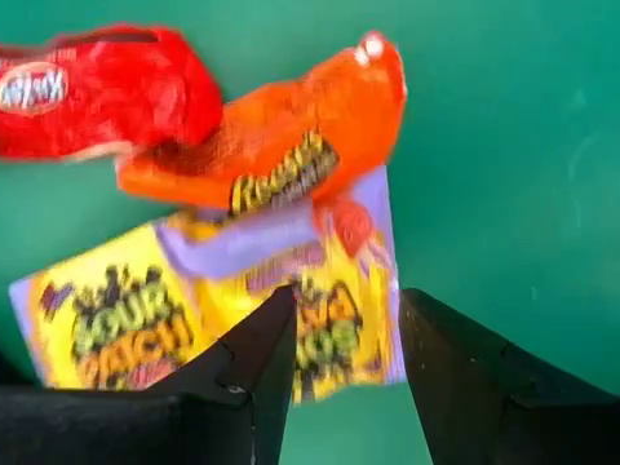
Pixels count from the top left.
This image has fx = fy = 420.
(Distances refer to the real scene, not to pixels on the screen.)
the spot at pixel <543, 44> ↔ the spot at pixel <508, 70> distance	1.3 centimeters
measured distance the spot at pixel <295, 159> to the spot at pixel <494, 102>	6.9 centimeters
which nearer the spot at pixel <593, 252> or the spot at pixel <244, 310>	The spot at pixel <244, 310>
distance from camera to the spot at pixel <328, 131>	11.4 centimeters
